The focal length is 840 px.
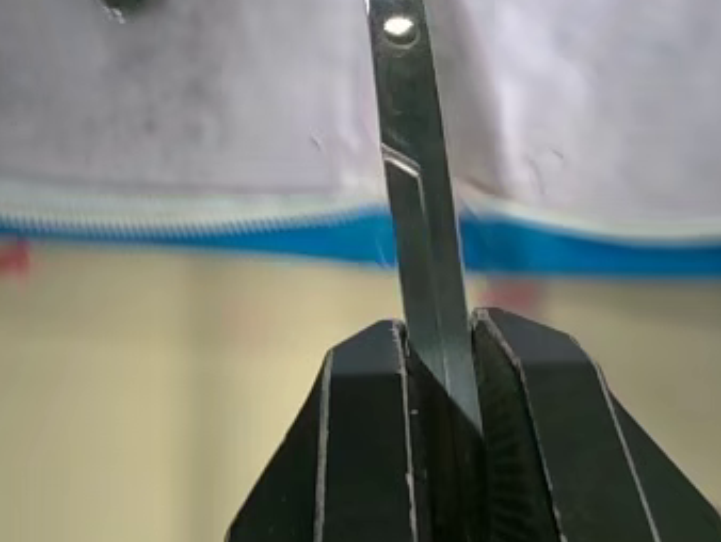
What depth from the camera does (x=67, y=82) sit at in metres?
0.14

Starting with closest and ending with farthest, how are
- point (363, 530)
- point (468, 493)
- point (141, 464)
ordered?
1. point (363, 530)
2. point (468, 493)
3. point (141, 464)

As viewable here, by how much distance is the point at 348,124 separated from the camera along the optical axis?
13.9 centimetres

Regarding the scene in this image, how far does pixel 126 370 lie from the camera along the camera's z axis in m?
0.14

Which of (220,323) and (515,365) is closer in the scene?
(515,365)

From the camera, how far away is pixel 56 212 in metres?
0.13

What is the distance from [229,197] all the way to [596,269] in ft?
0.20

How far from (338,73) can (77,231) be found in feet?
0.16

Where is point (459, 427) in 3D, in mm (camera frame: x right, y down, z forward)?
(10, 16, 87)

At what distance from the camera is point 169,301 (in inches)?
5.36

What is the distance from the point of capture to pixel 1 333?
0.436 feet

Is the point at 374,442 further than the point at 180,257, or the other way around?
the point at 180,257

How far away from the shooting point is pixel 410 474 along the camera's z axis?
0.07 metres

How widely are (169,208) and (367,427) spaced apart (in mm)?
74

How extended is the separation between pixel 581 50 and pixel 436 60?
25mm

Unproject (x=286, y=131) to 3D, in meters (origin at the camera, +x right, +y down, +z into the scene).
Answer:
(-0.012, -0.023, 0.138)

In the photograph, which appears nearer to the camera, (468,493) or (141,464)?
(468,493)

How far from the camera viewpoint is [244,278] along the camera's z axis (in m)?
0.14

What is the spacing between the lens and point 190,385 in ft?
0.45

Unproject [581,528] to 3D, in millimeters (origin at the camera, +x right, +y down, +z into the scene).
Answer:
(17, 19, 62)

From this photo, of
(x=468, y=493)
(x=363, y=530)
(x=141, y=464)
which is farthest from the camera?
(x=141, y=464)

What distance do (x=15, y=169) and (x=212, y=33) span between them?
0.128 ft

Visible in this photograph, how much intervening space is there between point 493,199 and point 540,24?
32 millimetres
